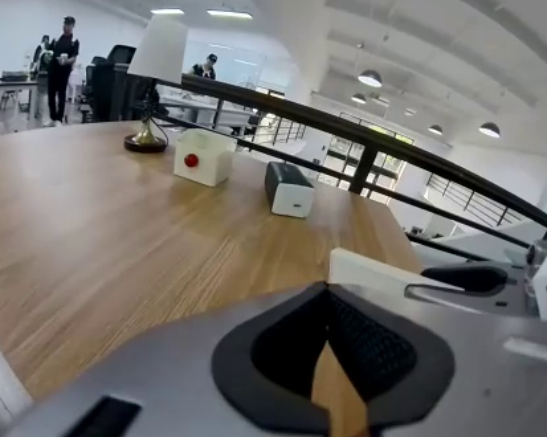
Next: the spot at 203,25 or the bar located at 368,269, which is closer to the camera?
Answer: the bar located at 368,269
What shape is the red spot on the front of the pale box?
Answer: Round
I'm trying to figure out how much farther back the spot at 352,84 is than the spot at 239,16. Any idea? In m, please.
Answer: 1.23 metres
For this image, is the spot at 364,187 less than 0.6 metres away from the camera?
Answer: no
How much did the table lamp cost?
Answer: Can't tell from the photo
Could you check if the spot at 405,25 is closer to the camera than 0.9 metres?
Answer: no
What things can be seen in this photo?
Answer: A wooden table with a lamp, a pale box with a red spot and a dark-and-white block on it, plus a black railing, hanging ceiling lights, people in the background and part of a gripper.
